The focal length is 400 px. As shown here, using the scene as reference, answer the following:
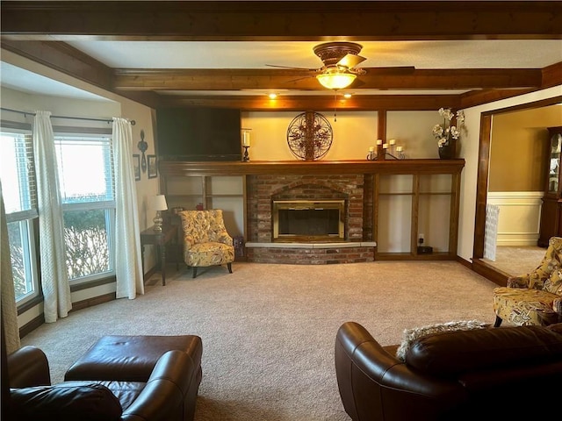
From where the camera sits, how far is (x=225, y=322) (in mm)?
4016

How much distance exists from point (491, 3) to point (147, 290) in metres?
4.53

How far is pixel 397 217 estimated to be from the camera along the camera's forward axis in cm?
659

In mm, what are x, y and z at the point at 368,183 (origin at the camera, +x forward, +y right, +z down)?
(6500, 1414, -433)

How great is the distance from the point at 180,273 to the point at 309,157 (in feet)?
8.80

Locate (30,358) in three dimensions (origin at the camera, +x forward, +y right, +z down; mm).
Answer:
(2184, -1363, 804)

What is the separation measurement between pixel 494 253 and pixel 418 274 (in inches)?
43.7

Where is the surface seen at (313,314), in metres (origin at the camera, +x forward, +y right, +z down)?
(4.20, 0.34, 1.09)

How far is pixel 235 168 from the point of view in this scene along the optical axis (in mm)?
6223

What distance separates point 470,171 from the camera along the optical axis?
238 inches

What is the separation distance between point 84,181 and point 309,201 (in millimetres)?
3300

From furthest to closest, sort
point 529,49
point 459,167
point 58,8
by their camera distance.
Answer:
point 459,167
point 529,49
point 58,8

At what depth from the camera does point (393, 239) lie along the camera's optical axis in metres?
6.63

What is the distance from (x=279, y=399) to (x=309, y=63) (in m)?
3.09

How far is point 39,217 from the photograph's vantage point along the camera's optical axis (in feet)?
13.1

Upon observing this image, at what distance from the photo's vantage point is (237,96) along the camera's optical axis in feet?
20.2

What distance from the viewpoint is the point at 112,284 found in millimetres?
4820

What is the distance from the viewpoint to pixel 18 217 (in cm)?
377

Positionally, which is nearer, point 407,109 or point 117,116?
point 117,116

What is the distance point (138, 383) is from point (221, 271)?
3.62 metres

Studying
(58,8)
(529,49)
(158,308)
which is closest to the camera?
(58,8)

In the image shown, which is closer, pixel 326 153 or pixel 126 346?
pixel 126 346

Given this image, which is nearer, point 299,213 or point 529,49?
point 529,49
